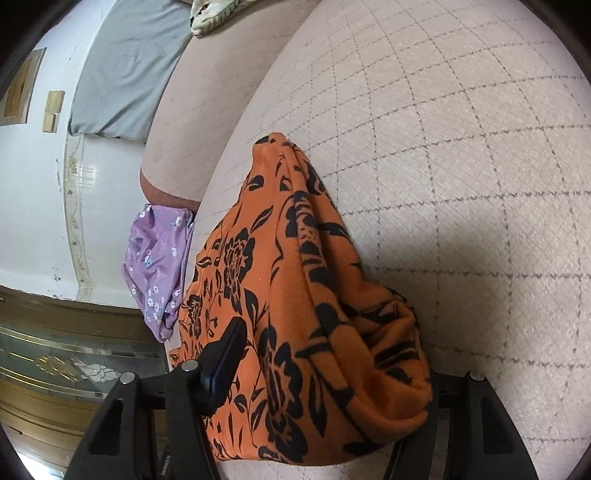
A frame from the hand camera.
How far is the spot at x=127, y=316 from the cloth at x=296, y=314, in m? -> 1.446 m
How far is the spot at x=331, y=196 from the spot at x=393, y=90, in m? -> 0.102 m
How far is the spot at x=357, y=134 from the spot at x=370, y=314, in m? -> 0.134 m
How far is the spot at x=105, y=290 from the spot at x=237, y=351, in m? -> 1.509 m
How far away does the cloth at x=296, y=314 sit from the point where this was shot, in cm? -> 9.2 cm
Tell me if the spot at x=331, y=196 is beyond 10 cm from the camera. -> yes
